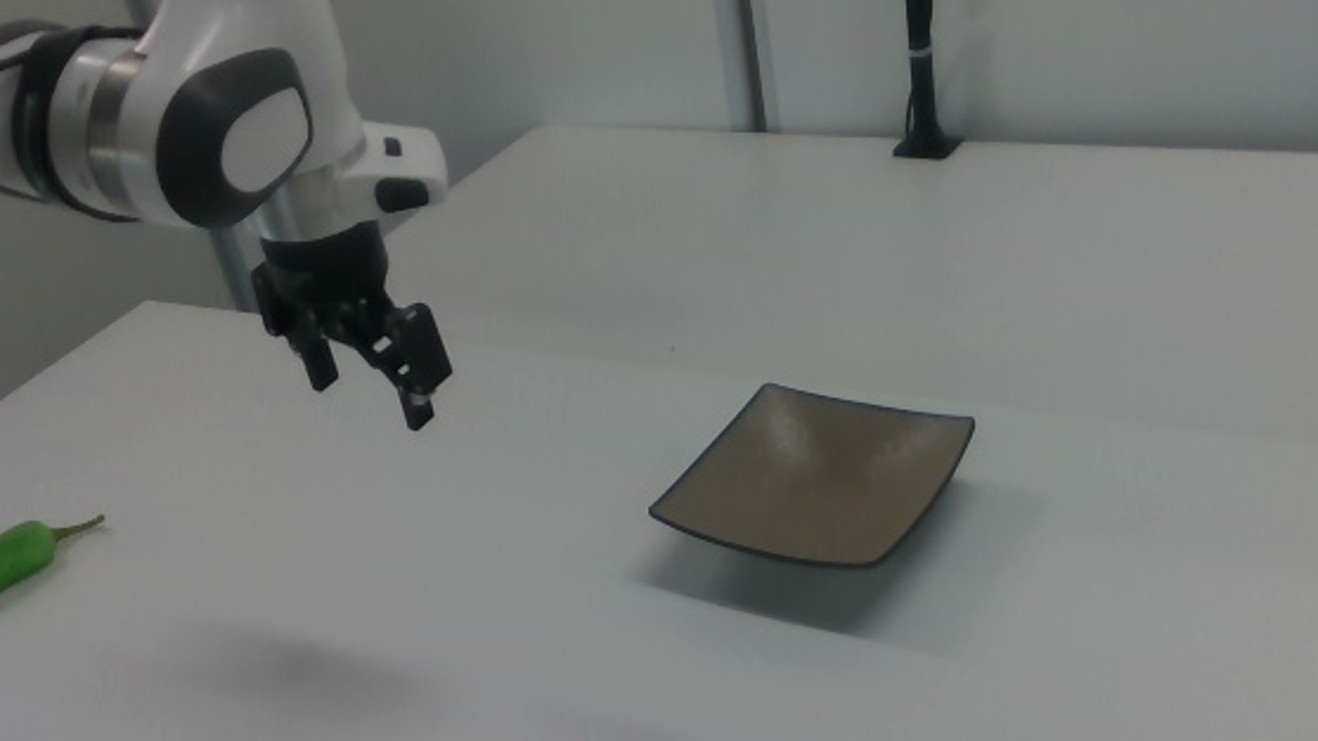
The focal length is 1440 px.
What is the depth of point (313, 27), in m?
0.83
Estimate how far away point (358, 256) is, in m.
0.93
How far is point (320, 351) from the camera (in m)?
1.04
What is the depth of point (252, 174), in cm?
78.9
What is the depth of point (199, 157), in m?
0.76
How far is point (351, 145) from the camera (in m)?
0.89
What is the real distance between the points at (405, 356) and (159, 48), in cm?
25.9
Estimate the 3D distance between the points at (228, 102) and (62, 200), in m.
0.13
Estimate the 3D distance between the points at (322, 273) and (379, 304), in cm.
5.1
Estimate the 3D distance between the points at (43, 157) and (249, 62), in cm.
12.2
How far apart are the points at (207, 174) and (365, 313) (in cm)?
20.0
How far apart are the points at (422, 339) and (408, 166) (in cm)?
12.2
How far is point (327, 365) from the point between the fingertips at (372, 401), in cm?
4.6
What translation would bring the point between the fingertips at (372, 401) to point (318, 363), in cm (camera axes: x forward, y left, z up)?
0.2, 4.0, 2.8
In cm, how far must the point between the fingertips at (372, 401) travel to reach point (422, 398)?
6.2
